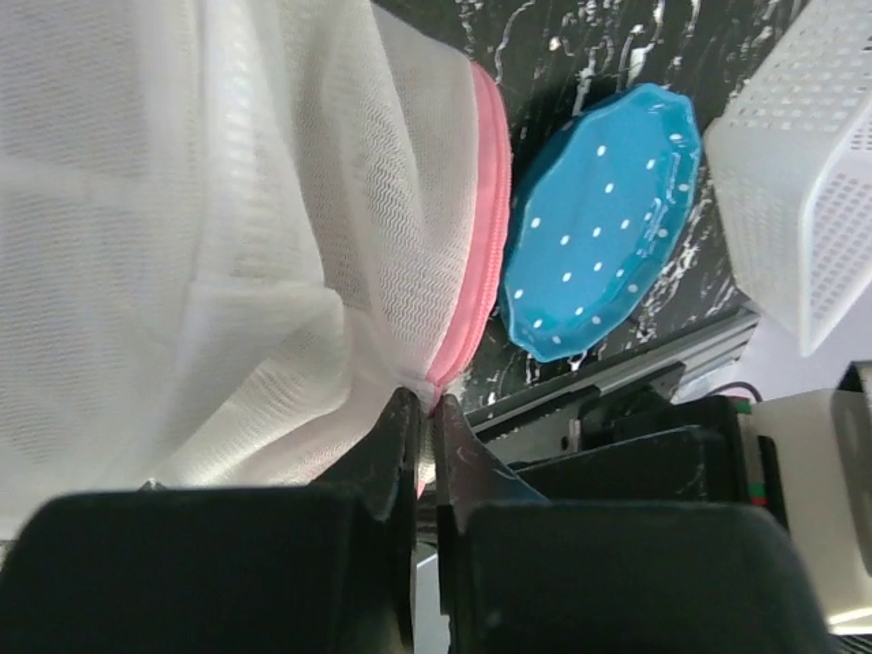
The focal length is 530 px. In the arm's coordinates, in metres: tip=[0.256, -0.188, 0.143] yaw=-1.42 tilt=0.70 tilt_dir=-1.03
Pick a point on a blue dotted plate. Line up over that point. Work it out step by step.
Blue dotted plate: at (604, 198)
Spot straight below the gripper: (264, 249)
Error right in the image ≈ 0.240 m
Error up in the image ≈ -0.032 m (measured in the arm's xy plane; from this camera angle, the point appears above the landing spot)
Image right, in the arm's axes = (cos(yaw), sin(yaw)) = (cos(-1.42), sin(-1.42)) = (0.150, -0.989)
Image up, in the arm's axes = (-sin(yaw), cos(yaw)) = (0.989, 0.150)
Move = error right × image right + error up × image up = 0.240 × (0.150, -0.989) + (-0.032) × (0.989, 0.150) = (0.004, -0.242) m
New position = tip + move = (0.256, -0.188) + (0.004, -0.242) = (0.260, -0.430) m
Distance to move = √(0.004² + (-0.242)²) = 0.242 m
Lined up already (within 0.02 m)? 0.242 ≥ 0.02, so no
